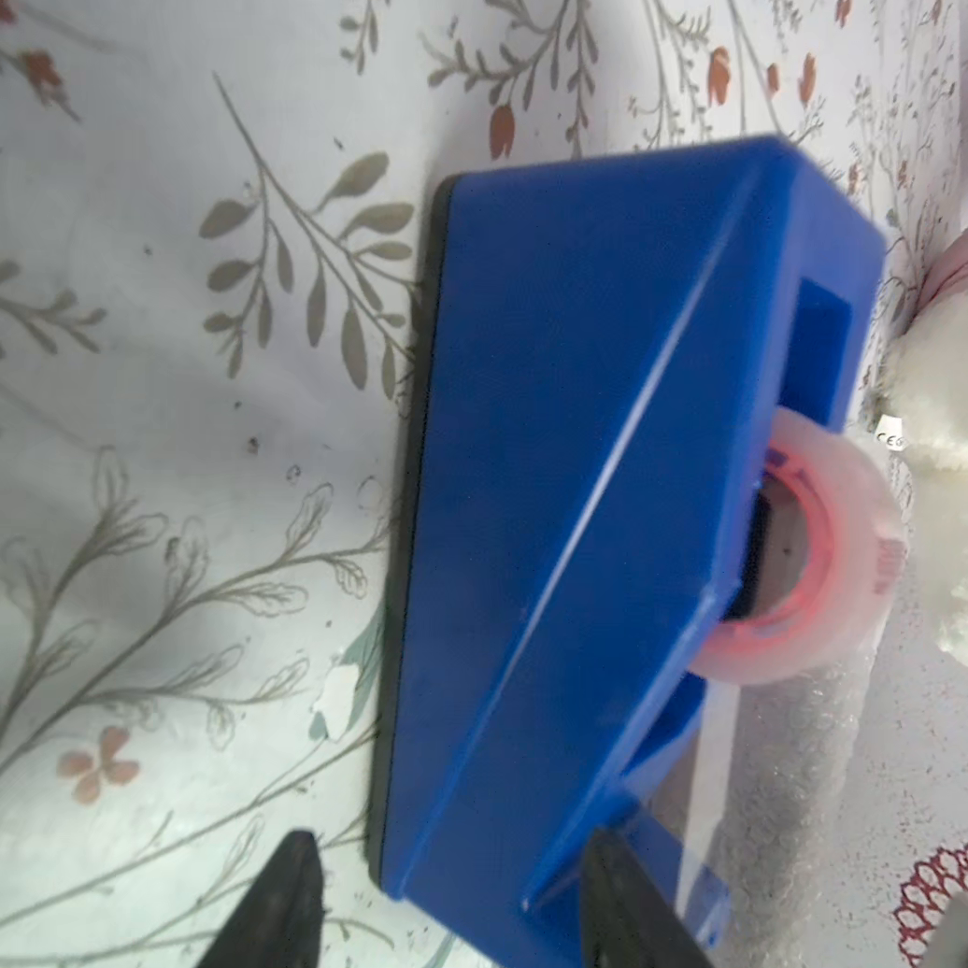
Measure the sideways offset of the tape roll at column 825, row 548 from the jaws.
[A] right by 6 cm
[B] left by 6 cm
Answer: [A] right by 6 cm
1 cm forward along the gripper axis — would that still leave it short of the tape roll at column 825, row 548?
[A] No
[B] Yes
Answer: [B] Yes
For the tape roll at column 825, row 548, give the up-or-down offset from the gripper's boresight in the wrist image.
[A] down by 4 cm
[B] up by 4 cm
Answer: [B] up by 4 cm
